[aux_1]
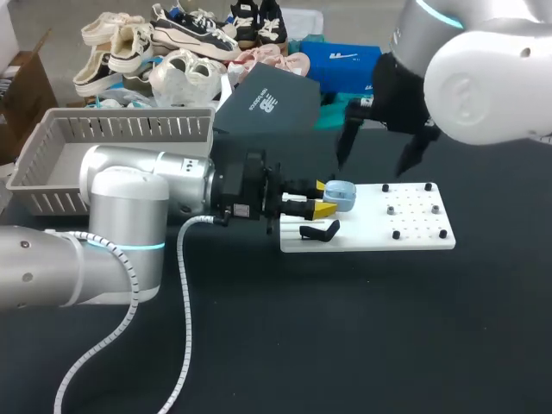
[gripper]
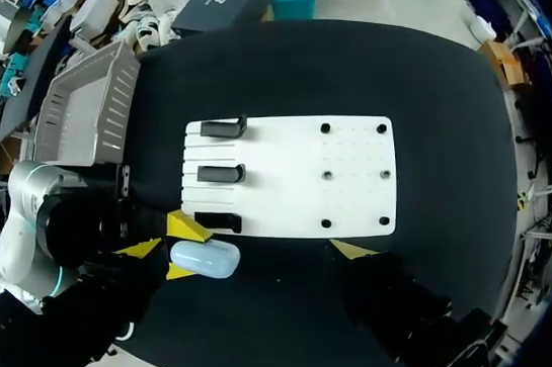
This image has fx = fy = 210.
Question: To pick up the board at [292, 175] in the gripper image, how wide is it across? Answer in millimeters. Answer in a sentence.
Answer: Width-wise, the board at [292, 175] in the gripper image comes in at 158 mm.

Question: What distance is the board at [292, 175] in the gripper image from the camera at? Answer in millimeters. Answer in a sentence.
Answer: Along the camera's viewing axis, the board at [292, 175] in the gripper image is 267 mm out.

